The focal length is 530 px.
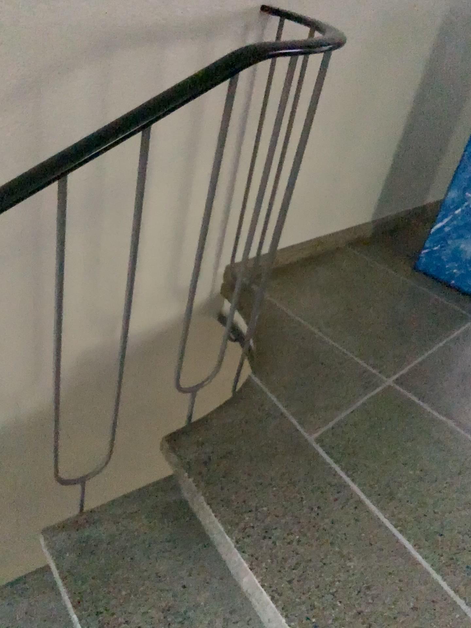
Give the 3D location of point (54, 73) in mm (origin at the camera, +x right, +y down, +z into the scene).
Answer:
(-394, -510, 1149)

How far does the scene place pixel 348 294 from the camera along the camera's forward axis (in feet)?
6.91

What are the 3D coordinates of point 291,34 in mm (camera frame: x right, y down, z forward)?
(165, -784, 1513)

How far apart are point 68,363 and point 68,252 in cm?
40

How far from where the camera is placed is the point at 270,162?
1.36 m

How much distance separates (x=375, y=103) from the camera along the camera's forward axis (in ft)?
6.94

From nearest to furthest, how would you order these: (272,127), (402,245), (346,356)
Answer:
1. (272,127)
2. (346,356)
3. (402,245)

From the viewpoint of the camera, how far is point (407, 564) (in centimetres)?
116

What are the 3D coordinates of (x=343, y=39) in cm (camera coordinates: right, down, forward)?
(26, -65, 127)

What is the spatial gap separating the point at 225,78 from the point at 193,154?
2.19ft

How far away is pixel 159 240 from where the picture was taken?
66.7 inches

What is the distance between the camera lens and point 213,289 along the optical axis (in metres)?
2.00

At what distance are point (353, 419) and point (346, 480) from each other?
0.78 ft

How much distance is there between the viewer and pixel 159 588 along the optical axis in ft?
3.89

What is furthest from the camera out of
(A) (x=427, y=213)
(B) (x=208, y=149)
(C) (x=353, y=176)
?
(A) (x=427, y=213)

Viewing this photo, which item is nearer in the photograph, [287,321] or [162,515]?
[162,515]

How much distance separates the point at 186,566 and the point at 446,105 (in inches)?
93.1

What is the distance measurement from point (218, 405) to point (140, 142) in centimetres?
84

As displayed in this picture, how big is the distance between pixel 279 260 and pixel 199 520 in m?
1.19

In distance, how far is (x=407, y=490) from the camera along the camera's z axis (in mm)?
1328

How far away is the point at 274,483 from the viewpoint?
1272 mm

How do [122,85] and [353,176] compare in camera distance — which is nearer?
[122,85]

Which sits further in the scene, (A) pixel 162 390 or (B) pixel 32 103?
(A) pixel 162 390
